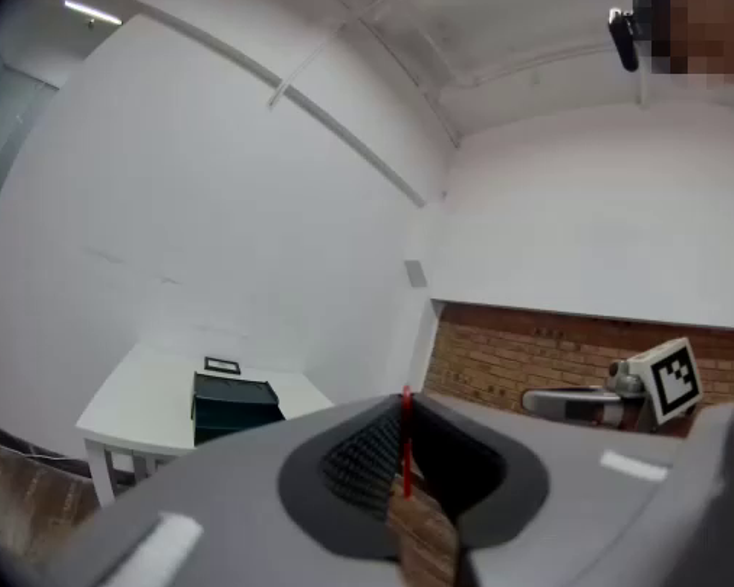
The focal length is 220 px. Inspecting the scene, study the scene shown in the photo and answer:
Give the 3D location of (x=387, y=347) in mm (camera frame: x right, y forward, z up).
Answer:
(134, 1464, -368)

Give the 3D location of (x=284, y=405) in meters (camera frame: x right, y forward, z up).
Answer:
(-0.298, 0.716, -0.391)

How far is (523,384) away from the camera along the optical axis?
977 millimetres

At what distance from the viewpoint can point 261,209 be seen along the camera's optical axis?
922 millimetres

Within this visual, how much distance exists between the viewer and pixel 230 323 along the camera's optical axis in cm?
88.6

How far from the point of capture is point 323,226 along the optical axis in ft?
3.676

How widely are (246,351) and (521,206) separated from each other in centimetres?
175.6

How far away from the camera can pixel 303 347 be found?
1.103 metres

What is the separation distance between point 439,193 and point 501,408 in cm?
161.4

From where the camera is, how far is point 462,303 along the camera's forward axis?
1.336m

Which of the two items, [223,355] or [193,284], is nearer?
[193,284]

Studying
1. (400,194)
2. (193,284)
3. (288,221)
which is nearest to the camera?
(193,284)

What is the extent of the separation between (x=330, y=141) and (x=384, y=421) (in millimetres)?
1358

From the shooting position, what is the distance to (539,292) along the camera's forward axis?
955 millimetres

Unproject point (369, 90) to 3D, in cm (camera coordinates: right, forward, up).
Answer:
(-2.2, 112.1, 131.8)

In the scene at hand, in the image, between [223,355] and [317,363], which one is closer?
[223,355]

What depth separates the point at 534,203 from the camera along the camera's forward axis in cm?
107.8

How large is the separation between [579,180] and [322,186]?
1.550 m

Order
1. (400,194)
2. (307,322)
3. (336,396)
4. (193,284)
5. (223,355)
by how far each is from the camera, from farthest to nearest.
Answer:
(400,194) > (336,396) > (307,322) > (223,355) > (193,284)

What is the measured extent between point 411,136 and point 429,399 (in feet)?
5.864

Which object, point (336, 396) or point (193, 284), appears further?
point (336, 396)

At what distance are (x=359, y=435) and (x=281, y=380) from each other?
3.287ft

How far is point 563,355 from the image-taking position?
33.83 inches
